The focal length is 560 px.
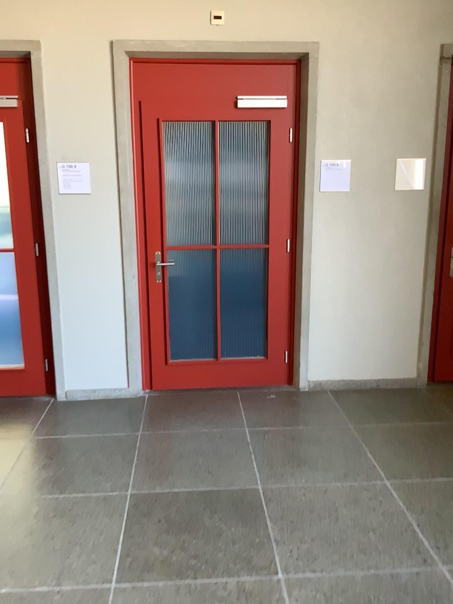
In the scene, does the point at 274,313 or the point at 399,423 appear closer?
the point at 399,423

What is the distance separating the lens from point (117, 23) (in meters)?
3.62

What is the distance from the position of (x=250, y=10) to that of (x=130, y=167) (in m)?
1.31

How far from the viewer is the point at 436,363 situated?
4.36 metres

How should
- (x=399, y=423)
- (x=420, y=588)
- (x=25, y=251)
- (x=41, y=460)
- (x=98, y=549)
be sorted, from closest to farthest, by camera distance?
1. (x=420, y=588)
2. (x=98, y=549)
3. (x=41, y=460)
4. (x=399, y=423)
5. (x=25, y=251)

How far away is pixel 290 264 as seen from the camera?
4102 millimetres

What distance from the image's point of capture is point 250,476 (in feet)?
10.1

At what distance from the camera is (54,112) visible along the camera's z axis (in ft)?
12.2

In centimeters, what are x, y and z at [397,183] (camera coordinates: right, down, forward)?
(123, -85, 400)

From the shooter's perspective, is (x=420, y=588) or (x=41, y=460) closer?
(x=420, y=588)

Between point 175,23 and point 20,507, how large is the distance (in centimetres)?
307

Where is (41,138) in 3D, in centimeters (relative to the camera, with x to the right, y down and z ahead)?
(-126, -111, 378)

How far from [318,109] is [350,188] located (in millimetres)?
589

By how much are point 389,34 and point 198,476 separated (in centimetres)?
313

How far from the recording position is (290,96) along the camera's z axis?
385cm

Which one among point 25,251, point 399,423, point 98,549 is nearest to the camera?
point 98,549

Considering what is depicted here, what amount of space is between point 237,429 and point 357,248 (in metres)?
1.58

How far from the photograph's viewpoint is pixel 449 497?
2.86 meters

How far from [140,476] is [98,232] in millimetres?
1724

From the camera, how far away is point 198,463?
10.5ft

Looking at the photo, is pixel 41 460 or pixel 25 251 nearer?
pixel 41 460

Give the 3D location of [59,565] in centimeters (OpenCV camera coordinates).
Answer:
(-71, 112, 238)

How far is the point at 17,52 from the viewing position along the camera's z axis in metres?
3.63
